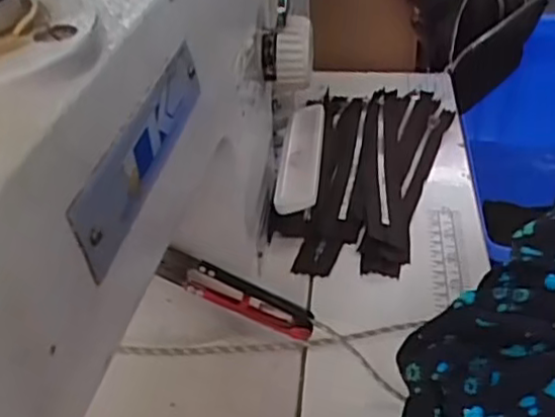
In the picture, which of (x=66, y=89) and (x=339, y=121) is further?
(x=339, y=121)

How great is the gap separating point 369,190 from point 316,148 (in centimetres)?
7.4

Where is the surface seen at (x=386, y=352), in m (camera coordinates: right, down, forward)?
(0.060, 0.079, 0.380)

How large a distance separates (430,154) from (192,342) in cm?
24.3

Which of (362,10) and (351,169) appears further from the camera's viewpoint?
(362,10)

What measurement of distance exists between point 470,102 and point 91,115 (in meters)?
0.630

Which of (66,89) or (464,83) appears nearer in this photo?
(66,89)

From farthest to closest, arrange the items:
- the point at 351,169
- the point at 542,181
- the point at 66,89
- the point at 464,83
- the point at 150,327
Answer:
the point at 542,181, the point at 464,83, the point at 351,169, the point at 150,327, the point at 66,89

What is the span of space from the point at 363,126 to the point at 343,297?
177mm

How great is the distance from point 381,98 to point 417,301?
0.708 ft

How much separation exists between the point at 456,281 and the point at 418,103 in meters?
0.199

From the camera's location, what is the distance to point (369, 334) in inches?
15.43

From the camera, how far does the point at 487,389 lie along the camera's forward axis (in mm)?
257

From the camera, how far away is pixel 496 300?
0.993ft

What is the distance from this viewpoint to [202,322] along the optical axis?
383mm

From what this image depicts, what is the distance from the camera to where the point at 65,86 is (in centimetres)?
17.7

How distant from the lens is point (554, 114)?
92.0 cm

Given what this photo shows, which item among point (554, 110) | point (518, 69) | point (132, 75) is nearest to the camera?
point (132, 75)

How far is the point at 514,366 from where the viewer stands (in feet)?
0.868

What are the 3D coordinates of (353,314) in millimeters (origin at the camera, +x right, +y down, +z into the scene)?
(44, 61, 401)

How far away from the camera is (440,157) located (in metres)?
0.520

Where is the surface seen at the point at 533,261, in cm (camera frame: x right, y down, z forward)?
(11.6, 2.4, 31.5)

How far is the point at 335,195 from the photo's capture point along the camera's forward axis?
48.1 cm
